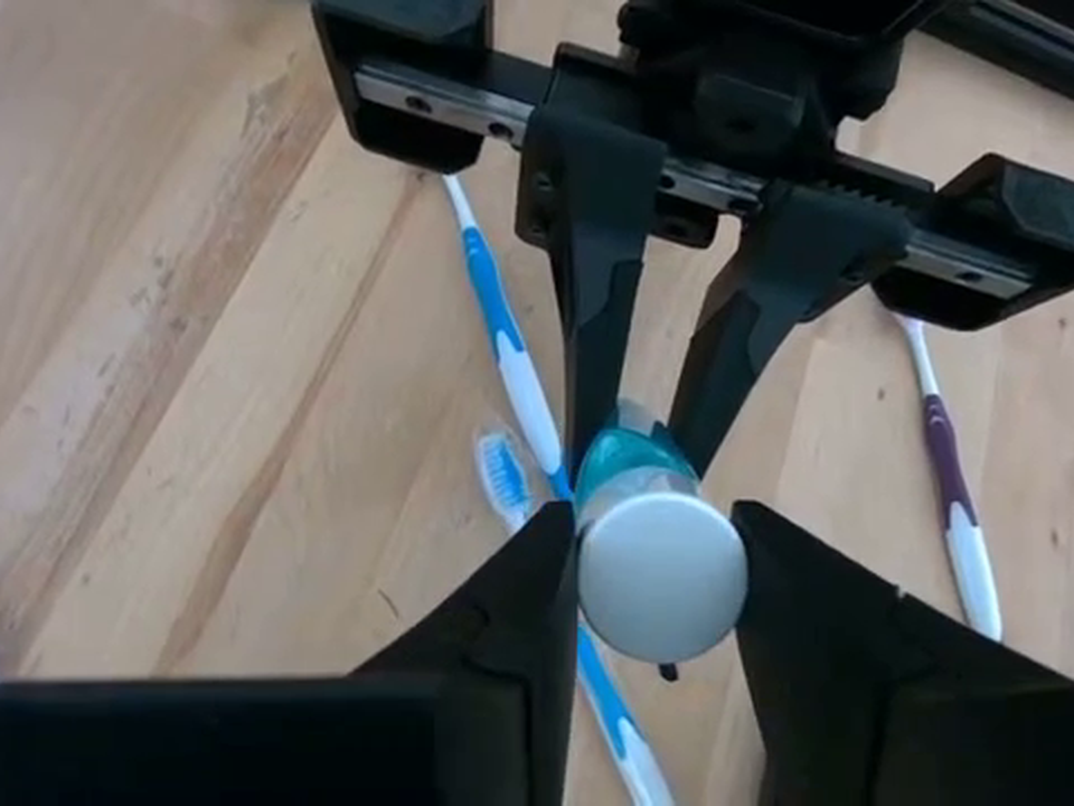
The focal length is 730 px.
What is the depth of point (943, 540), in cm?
31.3
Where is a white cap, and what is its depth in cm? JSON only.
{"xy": [658, 551], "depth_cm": 9.0}
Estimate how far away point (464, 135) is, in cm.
19.3
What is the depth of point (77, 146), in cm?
28.7
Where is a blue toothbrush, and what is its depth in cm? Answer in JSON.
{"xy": [634, 760], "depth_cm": 25.2}
